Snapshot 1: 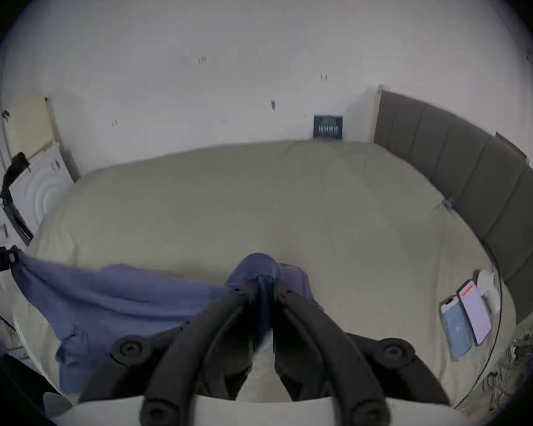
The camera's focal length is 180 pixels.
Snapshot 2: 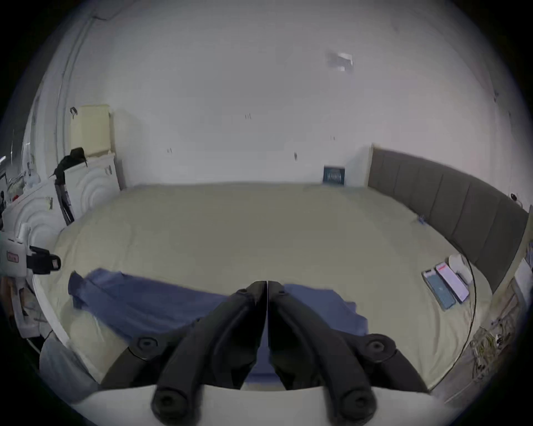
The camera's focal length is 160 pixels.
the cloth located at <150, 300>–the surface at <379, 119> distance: 160.8 centimeters
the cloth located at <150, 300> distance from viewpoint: 23.8 centimeters
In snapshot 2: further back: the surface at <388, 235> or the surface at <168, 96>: The surface at <168, 96>
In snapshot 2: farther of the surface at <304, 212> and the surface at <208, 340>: The surface at <304, 212>
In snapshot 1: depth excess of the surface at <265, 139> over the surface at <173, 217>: 43.6 centimeters
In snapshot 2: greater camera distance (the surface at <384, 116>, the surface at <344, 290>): The surface at <384, 116>
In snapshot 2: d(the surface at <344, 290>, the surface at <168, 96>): 149.6 centimeters
